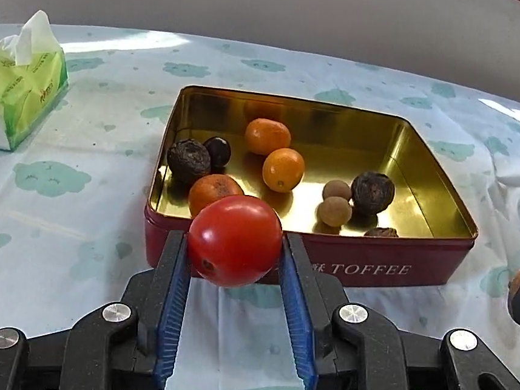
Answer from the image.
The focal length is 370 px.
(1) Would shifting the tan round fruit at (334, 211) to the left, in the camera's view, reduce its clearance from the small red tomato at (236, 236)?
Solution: Yes
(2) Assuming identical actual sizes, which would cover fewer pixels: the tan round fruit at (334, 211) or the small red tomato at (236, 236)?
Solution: The tan round fruit
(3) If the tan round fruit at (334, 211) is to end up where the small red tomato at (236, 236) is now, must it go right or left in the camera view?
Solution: Left
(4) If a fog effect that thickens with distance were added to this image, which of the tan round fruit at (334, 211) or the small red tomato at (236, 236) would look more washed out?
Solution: The tan round fruit
